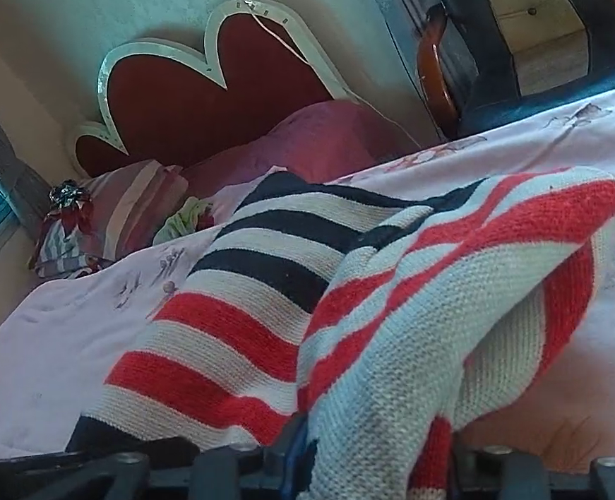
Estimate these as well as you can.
Question: Does the spot at pixel column 509, row 65 or the spot at pixel column 402, row 116 sit farther from the camera?
Answer: the spot at pixel column 402, row 116

Question: Do you see a red heart-shaped headboard anywhere?
Answer: yes

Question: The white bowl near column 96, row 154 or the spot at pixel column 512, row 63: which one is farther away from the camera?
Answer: not in this picture

Question: What is the distance between the camera and the spot at pixel column 132, row 191?
Answer: 6.0 ft

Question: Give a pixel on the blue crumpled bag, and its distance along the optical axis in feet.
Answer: not found

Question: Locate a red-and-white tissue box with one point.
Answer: red-and-white tissue box not visible

